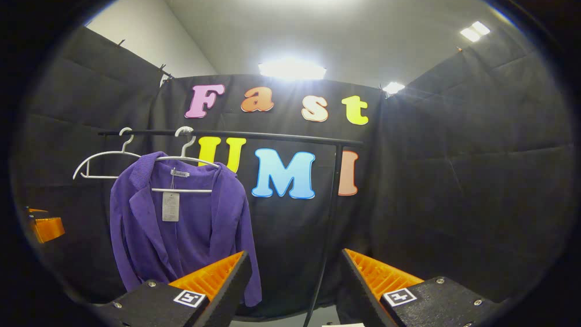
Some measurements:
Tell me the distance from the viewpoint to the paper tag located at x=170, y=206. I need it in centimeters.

40.5 cm or so.

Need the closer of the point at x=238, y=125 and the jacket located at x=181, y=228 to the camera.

It's the jacket located at x=181, y=228.

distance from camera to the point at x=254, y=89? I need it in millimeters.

1167 mm from the camera.

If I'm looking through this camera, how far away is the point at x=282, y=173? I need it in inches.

Roughly 42.8 in.

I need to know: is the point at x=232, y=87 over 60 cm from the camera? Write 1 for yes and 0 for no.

1

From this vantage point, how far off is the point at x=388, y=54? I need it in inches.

Maybe 74.9 in.

